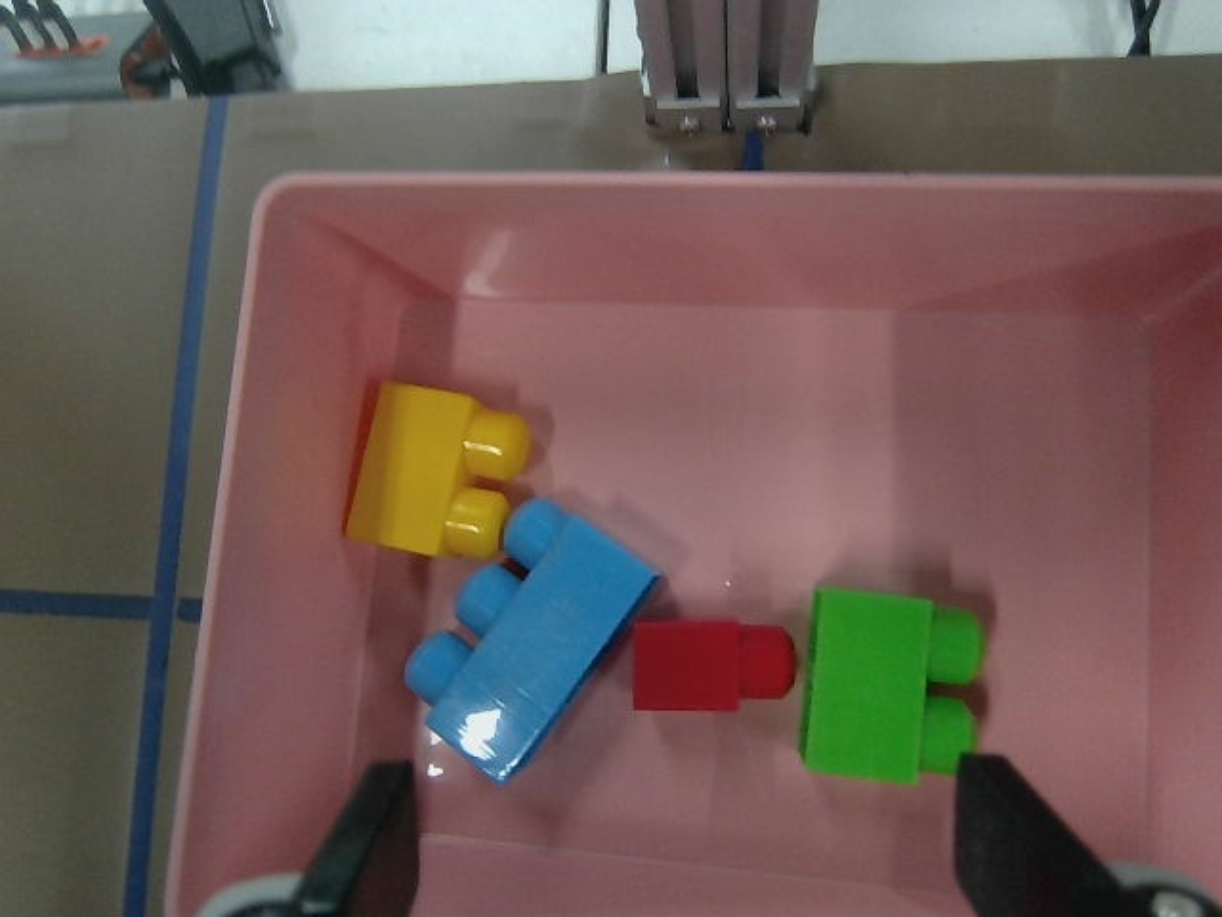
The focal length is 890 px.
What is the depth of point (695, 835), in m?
0.341
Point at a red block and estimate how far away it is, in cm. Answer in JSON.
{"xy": [690, 663], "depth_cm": 31.6}
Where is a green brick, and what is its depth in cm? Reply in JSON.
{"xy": [875, 654], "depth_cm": 31.0}
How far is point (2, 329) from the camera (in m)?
0.417
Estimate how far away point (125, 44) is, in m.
0.483
